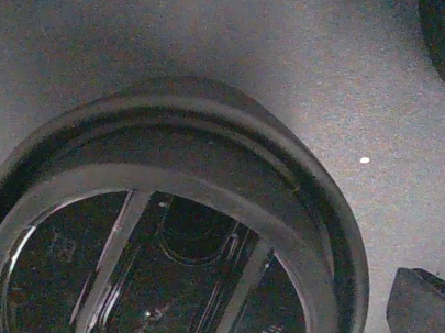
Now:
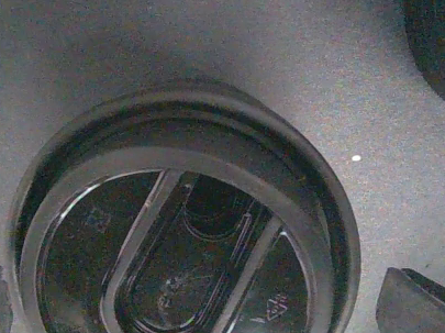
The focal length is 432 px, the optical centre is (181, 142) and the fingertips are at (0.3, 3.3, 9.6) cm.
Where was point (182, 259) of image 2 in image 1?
[161, 288]
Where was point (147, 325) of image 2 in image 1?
out of view
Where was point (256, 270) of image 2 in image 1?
[246, 299]
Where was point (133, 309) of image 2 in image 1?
out of view
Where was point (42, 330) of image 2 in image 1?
out of view
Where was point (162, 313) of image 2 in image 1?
out of view
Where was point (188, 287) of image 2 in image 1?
[170, 319]
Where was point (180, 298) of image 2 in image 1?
[162, 331]
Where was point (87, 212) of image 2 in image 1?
[49, 240]
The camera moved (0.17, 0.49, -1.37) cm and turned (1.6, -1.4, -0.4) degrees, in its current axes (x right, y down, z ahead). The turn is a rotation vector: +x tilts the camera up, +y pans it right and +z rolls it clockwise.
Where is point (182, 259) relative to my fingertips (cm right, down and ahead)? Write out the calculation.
Match in image 1: (161, 288)
Lens distortion: small
With the camera's turn undone = (161, 288) rotated by (-1.6, 1.4, 0.4) degrees = (170, 301)
Shift in y = 301 - 259 = 42 px
Pixels from centre = 301 - 142 = 159 px
Depth = (focal length * move down - pixels from centre * move ahead) / shift = (432 * 0.49 - 159 * (-1.37)) / 42 = (211.68 - (-217.83)) / 42 = 429.51 / 42 = 10.2 cm
Right of the camera = (x - centre x) * depth / focal length = (182 - 181) * 10.2 / 432 = 0.0 cm
Down from the camera = (y - centre y) * depth / focal length = (259 - 142) * 10.2 / 432 = 2.8 cm
Offset = (right, down, depth) - fingertips = (0.0, 2.8, 10.2) - (0.3, 3.3, 9.6) = (-0.3, -0.5, 0.6) cm
Between the fingers? maybe
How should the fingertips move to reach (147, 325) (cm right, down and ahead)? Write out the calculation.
Match in image 1: out of view, so can't triangulate
Depth by eye ~ 9.7 cm
Right of the camera = (x - centre x) * depth / focal length = (147 - 181) * 9.7 / 432 = -0.8 cm
Down from the camera = (y - centre y) * depth / focal length = (325 - 142) * 9.7 / 432 = 4.1 cm
Offset = (right, down, depth) - fingertips = (-0.8, 4.1, 9.7) - (0.3, 3.3, 9.6) = (-1.1, 0.8, 0.1) cm
Between the fingers? yes
